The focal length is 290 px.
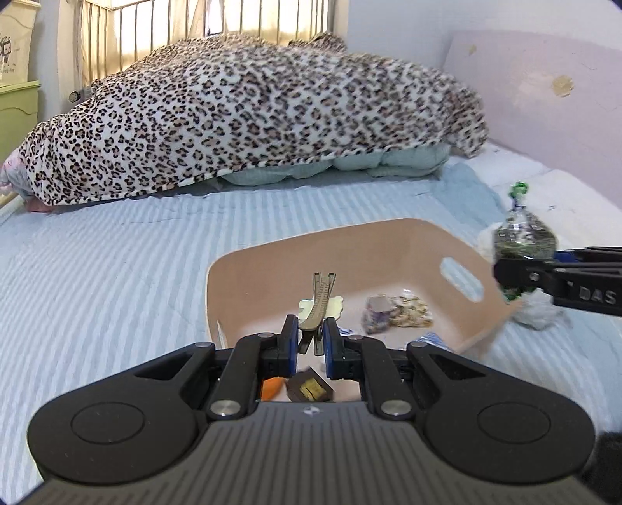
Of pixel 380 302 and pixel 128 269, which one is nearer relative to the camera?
pixel 380 302

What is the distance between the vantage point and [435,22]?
1.039 m

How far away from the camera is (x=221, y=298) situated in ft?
0.961

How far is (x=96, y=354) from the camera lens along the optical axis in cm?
27.7

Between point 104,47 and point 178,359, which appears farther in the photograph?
point 104,47

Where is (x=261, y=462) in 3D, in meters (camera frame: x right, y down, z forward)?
(-0.010, 0.039, 0.043)

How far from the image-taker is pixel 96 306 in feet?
1.115

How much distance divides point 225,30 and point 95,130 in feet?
4.524

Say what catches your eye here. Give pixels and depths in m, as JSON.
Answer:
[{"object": "olive hair clip", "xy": [321, 303], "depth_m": 0.151}, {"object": "dark little box", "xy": [309, 389], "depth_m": 0.254}, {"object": "tan plastic bin", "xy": [350, 249], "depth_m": 0.361}]

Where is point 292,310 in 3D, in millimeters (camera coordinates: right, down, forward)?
(-26, 74, 370)

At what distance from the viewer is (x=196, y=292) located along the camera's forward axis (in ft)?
1.295

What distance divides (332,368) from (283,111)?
0.645 metres

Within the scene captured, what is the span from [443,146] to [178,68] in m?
0.814

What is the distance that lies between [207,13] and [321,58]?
4.475 ft

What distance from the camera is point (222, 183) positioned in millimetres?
708

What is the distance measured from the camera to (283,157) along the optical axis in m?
0.679

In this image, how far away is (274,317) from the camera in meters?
0.361

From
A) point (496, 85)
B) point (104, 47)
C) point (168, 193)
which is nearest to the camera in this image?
point (168, 193)
